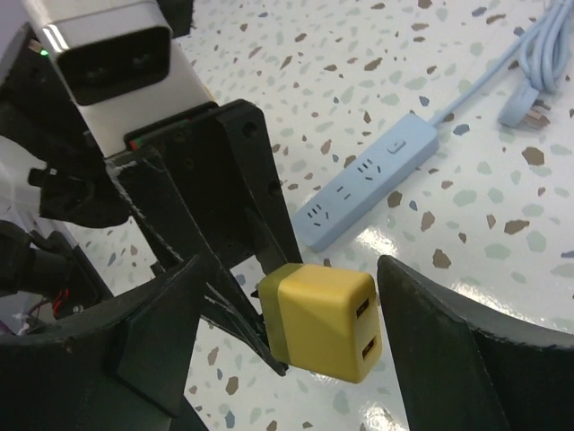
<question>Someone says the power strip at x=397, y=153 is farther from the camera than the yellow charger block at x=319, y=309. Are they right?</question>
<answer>Yes.</answer>
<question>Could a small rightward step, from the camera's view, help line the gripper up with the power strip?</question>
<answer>Yes.</answer>
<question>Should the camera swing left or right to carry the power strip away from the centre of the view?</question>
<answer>Left.</answer>
